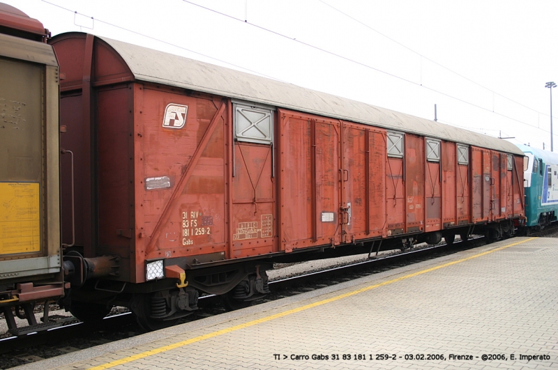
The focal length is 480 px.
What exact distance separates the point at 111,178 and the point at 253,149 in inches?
89.4

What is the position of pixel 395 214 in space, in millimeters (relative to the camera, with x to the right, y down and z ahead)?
(2708, 679, 11156)

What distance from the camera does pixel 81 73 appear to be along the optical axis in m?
6.31

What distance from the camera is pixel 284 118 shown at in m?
7.91

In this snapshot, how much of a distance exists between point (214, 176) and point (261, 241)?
139 centimetres

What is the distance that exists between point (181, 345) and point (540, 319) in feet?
14.8

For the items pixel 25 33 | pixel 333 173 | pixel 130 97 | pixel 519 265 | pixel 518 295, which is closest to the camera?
pixel 25 33

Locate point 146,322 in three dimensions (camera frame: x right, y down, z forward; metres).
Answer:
(-1.72, 1.79, 6.24)

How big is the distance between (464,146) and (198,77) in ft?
35.4

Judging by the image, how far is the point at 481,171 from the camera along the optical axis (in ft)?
52.2

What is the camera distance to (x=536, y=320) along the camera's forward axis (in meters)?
6.09

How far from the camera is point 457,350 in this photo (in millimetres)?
4902

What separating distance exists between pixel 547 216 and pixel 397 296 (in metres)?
19.3

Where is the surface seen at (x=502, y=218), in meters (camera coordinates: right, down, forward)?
(8.19, 1.23, 17.64)

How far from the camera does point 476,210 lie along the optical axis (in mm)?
15469

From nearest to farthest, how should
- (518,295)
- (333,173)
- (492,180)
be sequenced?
(518,295) → (333,173) → (492,180)

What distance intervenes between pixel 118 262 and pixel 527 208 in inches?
770

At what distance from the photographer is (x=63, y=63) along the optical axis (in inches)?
254

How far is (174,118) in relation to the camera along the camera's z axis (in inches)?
245

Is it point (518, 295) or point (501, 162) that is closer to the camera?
point (518, 295)

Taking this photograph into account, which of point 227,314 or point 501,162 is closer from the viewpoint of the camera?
point 227,314

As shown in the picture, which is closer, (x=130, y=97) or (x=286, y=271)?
(x=130, y=97)
